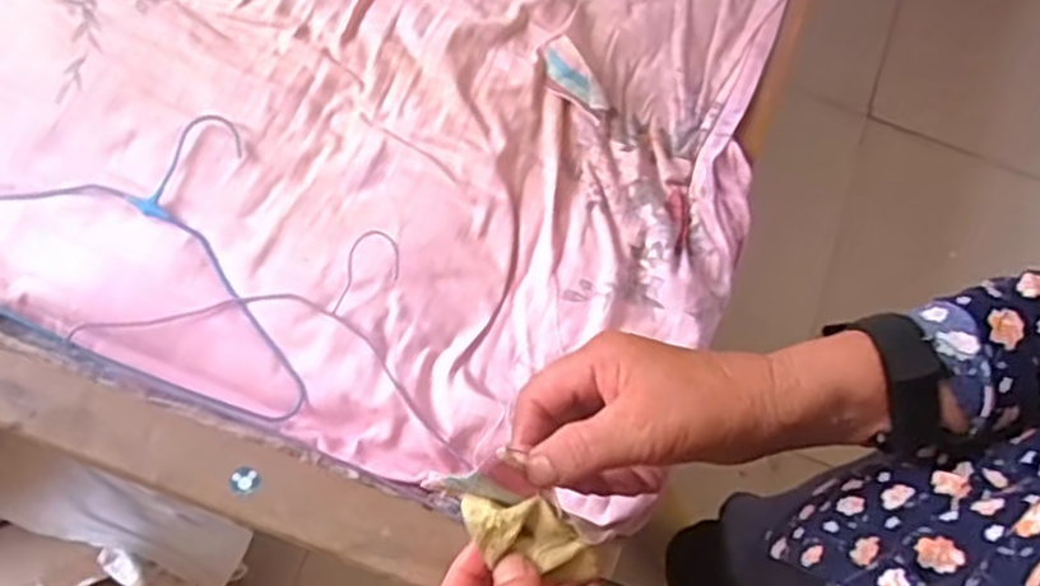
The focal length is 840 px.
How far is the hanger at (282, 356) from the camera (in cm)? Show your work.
Edge pixels: (67, 336), (414, 402)
Real span ≈ 32.5 cm
Apparent span = √((414 - 67)² + (402 - 336)²) = 353 px
Depth = focal length × real span / apparent span = 840 × 32.5 / 353 = 77.3 cm
